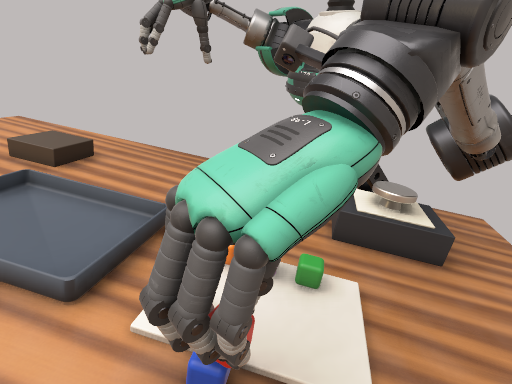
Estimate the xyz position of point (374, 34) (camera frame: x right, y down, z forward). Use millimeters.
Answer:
(57, -76, 146)

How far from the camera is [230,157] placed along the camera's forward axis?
0.500 feet

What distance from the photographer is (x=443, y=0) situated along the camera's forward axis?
151 mm

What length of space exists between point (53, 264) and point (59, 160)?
1.041 ft

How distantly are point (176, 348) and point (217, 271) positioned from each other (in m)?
0.07

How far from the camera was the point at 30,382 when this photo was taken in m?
0.21

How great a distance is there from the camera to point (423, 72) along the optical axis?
0.14 meters

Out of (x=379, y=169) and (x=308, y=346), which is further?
(x=379, y=169)

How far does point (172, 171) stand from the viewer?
62.7 centimetres

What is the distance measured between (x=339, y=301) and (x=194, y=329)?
0.22 metres

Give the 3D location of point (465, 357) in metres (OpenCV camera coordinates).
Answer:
(0.198, 0.157, 0.287)

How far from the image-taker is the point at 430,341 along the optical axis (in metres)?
0.30

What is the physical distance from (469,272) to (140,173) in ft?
1.88

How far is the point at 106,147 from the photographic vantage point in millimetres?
705

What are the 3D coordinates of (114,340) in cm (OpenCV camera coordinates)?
(-11.4, 12.0, 24.5)

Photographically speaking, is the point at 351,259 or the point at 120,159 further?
the point at 120,159

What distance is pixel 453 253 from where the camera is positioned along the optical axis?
1.586 ft

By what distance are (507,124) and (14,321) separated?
0.55 meters

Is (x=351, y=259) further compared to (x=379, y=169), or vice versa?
(x=379, y=169)

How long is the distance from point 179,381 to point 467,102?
30.8 centimetres

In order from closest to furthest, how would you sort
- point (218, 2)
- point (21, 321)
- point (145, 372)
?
point (145, 372) → point (21, 321) → point (218, 2)

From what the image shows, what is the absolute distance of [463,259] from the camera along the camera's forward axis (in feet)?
1.54

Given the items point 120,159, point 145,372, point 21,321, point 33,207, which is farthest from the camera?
point 120,159
